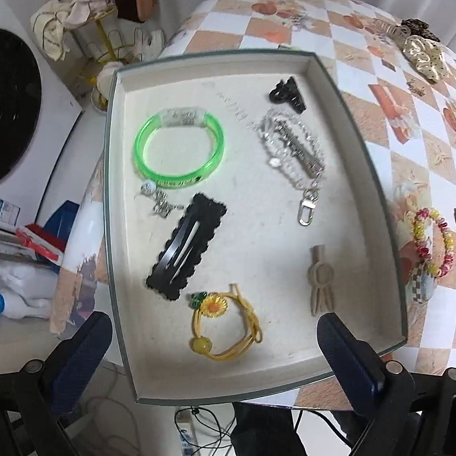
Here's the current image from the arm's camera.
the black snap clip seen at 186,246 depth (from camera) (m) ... 0.18
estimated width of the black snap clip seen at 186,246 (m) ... 0.03
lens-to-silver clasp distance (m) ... 0.20
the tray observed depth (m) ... 0.17
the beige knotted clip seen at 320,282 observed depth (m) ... 0.18
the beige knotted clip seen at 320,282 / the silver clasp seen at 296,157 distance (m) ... 0.11
